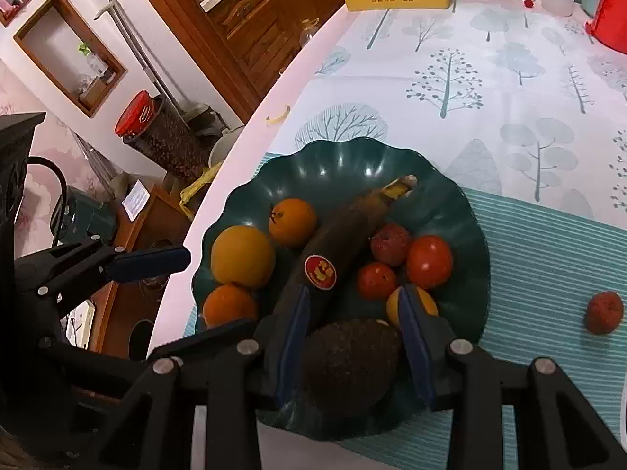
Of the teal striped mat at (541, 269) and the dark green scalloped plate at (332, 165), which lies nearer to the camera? teal striped mat
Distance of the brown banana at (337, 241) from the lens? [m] 0.194
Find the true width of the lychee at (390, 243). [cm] 2.6
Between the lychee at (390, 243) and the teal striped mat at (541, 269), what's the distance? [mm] 121
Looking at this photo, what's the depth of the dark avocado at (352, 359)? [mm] 147
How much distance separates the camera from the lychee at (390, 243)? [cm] 19.5
